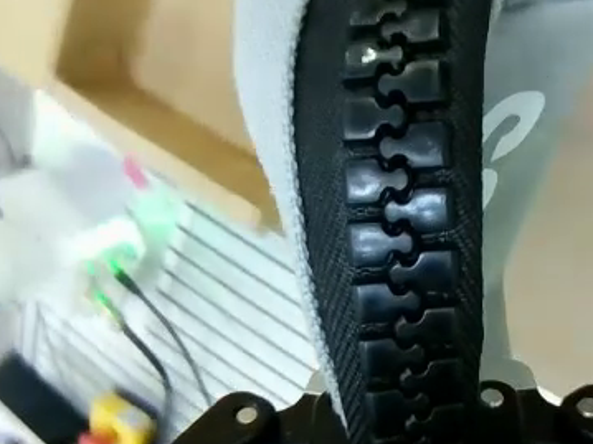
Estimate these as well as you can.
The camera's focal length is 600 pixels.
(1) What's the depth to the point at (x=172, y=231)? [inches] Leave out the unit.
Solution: 25.3
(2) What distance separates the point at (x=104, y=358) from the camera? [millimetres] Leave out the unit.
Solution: 756
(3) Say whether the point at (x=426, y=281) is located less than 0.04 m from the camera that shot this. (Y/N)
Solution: N
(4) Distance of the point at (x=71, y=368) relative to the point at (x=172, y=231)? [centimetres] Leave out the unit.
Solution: 31.6
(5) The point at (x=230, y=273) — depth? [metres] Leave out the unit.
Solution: 0.626
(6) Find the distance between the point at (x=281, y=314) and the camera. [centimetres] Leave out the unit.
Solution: 61.2
